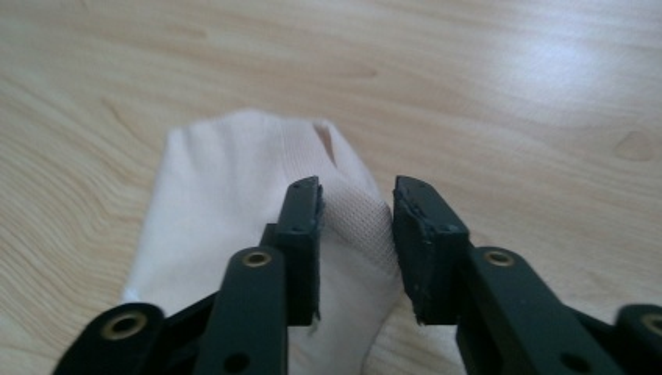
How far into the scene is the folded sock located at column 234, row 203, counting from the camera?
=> 9.6 cm.
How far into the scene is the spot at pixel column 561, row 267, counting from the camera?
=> 10.9 cm.
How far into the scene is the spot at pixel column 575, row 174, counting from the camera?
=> 12.3 cm.
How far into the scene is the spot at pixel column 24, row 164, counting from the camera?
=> 15.5 cm.
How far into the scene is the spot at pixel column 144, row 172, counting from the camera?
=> 14.6 cm.
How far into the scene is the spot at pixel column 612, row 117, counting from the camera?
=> 13.3 cm.
